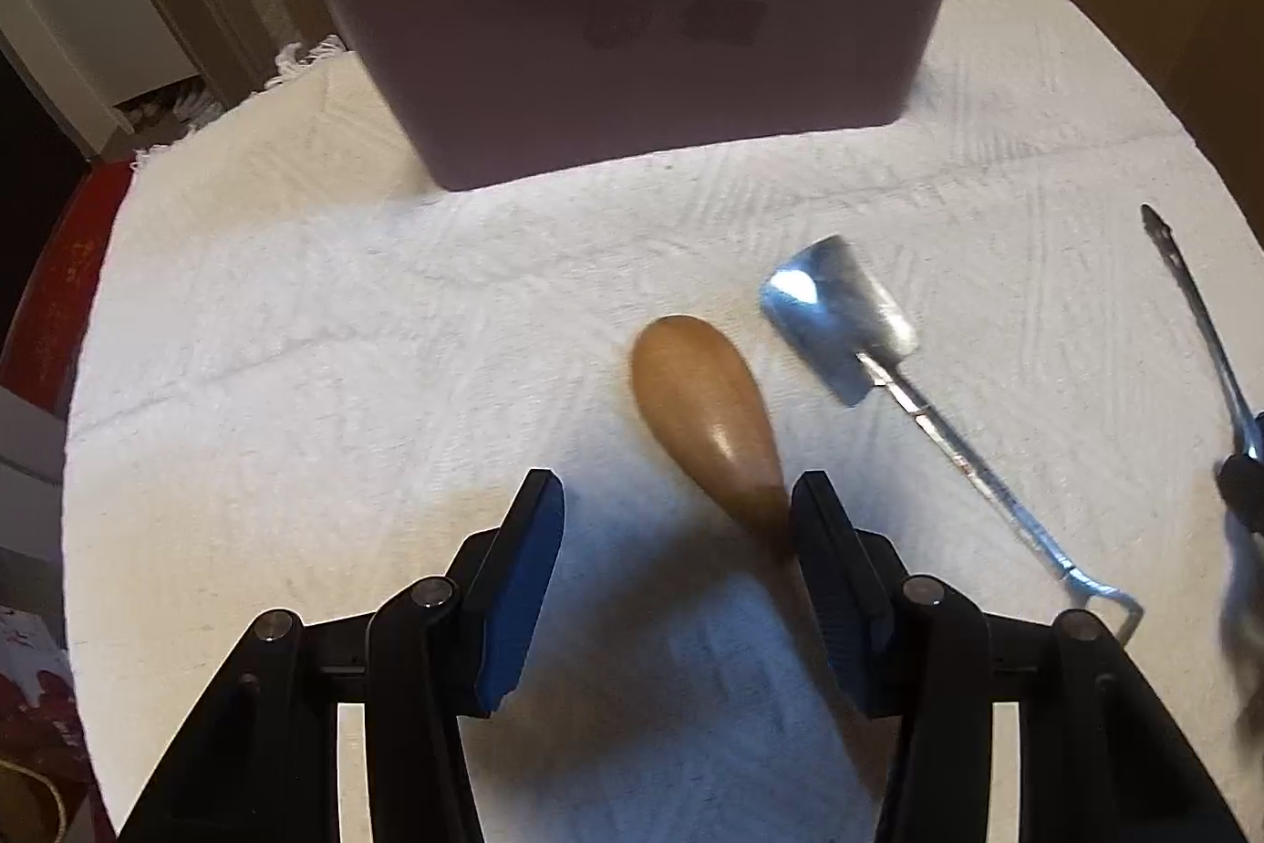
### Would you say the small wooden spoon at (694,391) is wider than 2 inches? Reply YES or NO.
NO

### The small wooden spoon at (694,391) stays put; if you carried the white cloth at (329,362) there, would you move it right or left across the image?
Right

